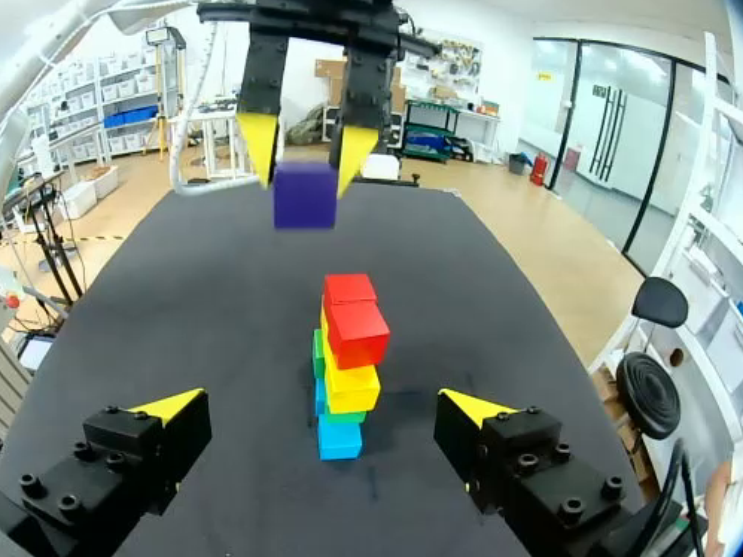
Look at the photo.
1. What should the robot do to move the yellow cube at column 352, row 387 to where the red cube at column 359, row 332 is? Give the distances along the camera's left/right, up/down and forward/back.
Right by 0.2 inches, up by 1.4 inches, back by 0.2 inches
2. Picture-wise, is the red cube at column 359, row 332 up or down from the purple cube at column 305, row 186?
Down
3. Is the purple cube at column 305, row 186 less wide than 1.7 inches? True or false?
True
